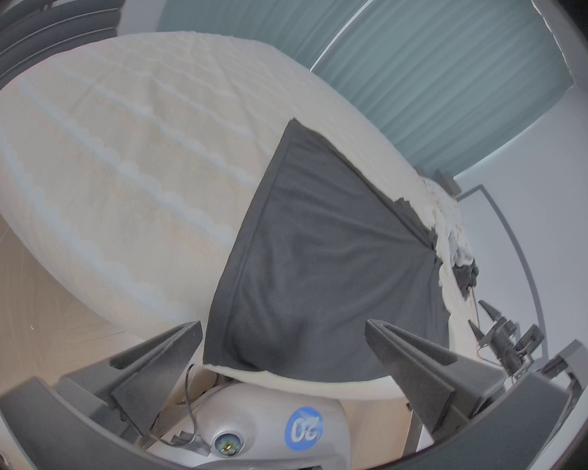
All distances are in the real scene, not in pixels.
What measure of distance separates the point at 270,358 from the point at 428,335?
36.9 centimetres

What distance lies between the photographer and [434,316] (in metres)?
0.350

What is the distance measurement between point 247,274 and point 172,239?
68 mm

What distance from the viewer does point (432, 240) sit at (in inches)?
19.76

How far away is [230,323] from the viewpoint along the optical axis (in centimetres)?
12.2

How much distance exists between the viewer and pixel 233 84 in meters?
0.280

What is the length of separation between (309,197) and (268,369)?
20.4 centimetres

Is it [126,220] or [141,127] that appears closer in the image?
[126,220]

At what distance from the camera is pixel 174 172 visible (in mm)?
144

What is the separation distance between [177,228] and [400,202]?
0.547m

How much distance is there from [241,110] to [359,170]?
0.282 metres

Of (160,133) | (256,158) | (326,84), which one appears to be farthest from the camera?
(326,84)

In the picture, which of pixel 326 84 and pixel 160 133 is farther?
pixel 326 84

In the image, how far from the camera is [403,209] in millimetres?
462

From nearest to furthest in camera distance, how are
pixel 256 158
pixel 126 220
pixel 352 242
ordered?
pixel 126 220, pixel 256 158, pixel 352 242

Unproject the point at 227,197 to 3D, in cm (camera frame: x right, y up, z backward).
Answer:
(-6.6, 3.8, -16.9)

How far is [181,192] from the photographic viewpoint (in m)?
0.141

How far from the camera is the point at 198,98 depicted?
0.206m

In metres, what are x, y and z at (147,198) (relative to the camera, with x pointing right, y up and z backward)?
(-0.123, 0.031, -0.120)

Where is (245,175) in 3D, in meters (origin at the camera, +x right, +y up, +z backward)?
(-0.055, 0.068, -0.194)

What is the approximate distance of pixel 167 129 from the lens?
15.6 cm

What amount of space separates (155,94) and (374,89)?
1621 mm

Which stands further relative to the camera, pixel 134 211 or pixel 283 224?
pixel 283 224
